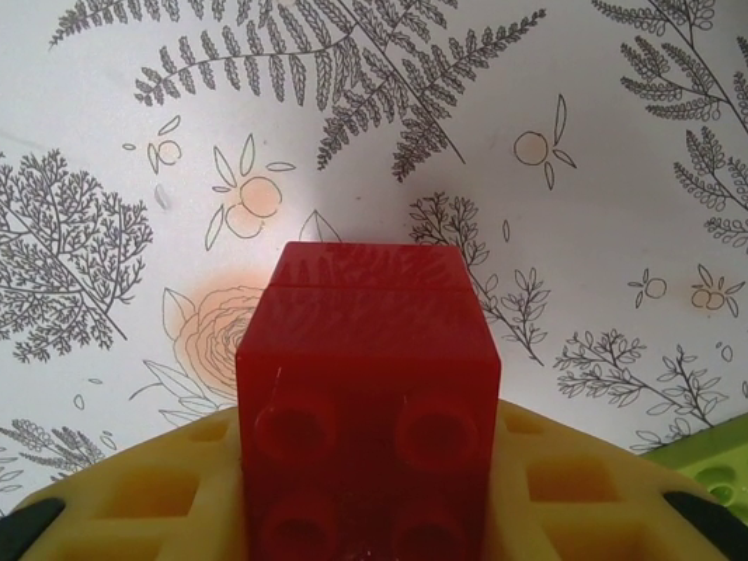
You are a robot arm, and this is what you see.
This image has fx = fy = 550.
If this photo were rotated 90 degrees clockwise, would the red lego block near [371, 373] be above or below the green brick near [743, 463]?
above
When the green brick near [743, 463] and the red lego block near [371, 373] are slid together sideways, which edge of the red lego block near [371, 373] makes contact, right or left?
right
Which of the red lego block near [371, 373] or the green brick near [743, 463] could the wrist camera touch with a shorter straight move?
the red lego block
